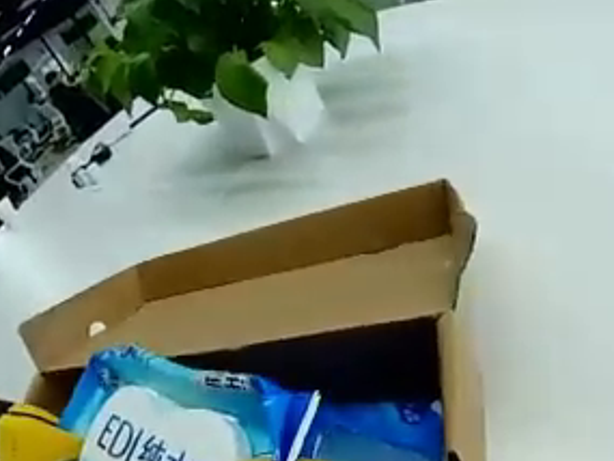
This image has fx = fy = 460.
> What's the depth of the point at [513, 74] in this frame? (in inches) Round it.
19 inches
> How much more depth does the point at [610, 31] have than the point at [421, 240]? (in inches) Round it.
5 inches
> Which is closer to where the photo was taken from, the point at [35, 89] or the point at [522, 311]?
the point at [522, 311]
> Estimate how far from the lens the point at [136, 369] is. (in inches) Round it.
7 inches
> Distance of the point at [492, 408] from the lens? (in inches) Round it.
9 inches
